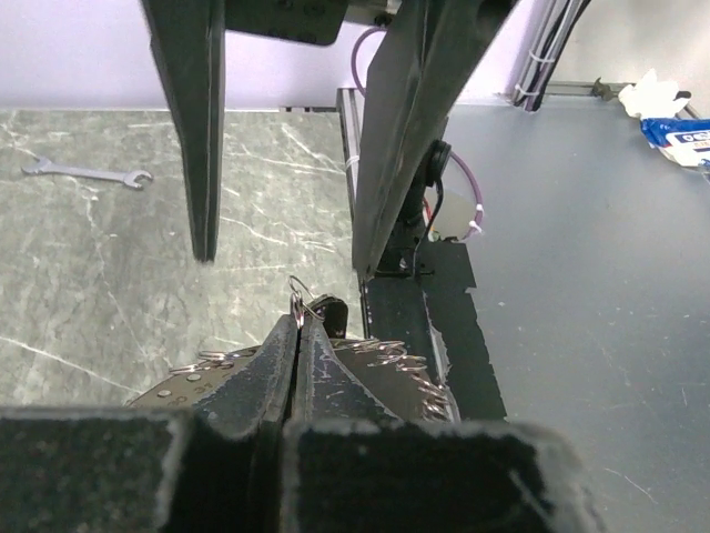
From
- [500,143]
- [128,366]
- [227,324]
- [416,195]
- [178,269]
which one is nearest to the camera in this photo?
[128,366]

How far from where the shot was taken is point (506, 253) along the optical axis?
571mm

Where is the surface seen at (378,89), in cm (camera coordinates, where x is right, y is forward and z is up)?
(0.7, 14.2, 5.2)

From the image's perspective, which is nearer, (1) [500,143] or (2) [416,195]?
(2) [416,195]

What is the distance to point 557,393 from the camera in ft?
1.506

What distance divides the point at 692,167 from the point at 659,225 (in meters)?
0.160

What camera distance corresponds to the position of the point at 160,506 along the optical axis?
0.099 feet

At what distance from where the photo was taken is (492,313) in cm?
51.3

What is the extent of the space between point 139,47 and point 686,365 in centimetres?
79.8

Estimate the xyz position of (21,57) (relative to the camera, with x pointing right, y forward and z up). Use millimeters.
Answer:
(-497, 676, 312)

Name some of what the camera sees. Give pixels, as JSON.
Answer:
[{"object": "keyring", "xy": [296, 308]}]

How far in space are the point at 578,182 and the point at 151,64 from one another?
0.645 m

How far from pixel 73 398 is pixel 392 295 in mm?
320

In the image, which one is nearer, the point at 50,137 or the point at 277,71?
the point at 50,137

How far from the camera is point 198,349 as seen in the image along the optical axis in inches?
17.86

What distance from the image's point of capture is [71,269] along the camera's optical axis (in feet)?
1.641

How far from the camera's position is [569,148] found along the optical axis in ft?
2.369

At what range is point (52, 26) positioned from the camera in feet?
2.133
